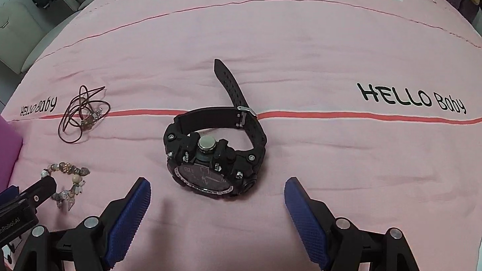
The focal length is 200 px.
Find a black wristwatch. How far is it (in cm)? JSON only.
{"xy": [217, 158], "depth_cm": 10.6}
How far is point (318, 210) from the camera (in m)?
0.081
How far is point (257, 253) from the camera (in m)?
0.106
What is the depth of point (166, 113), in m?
0.183
